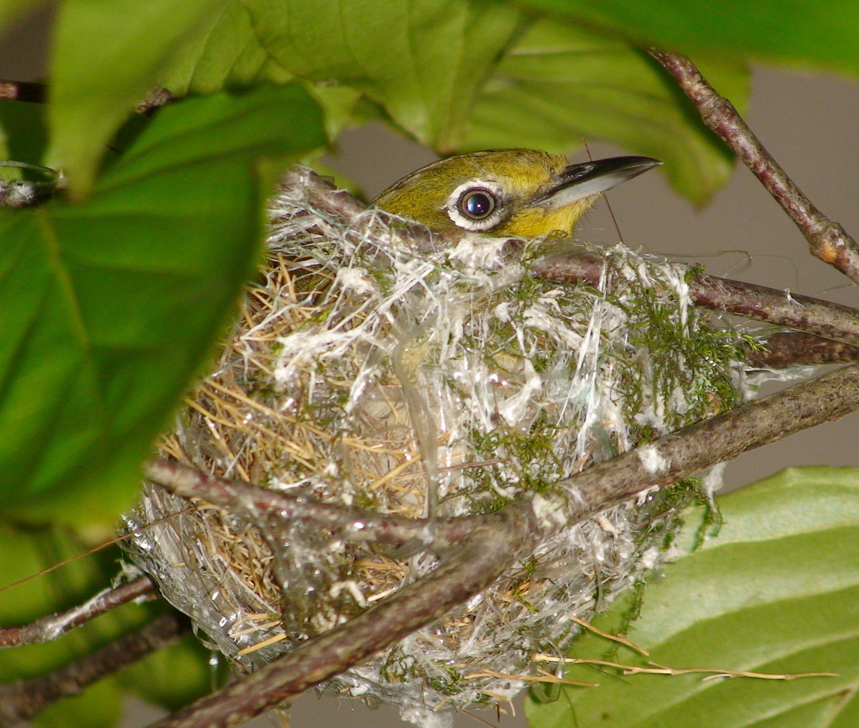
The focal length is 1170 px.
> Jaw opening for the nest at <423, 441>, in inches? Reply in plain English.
About 2.4 inches.
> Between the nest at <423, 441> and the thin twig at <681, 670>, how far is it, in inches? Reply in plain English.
About 1.5 inches apart.
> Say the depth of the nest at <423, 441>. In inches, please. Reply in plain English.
I'd estimate 4.3 inches.
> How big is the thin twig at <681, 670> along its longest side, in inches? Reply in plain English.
Around 1.2 inches, longest side.
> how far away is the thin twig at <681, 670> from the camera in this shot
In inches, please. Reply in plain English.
It's about 4.7 inches away.
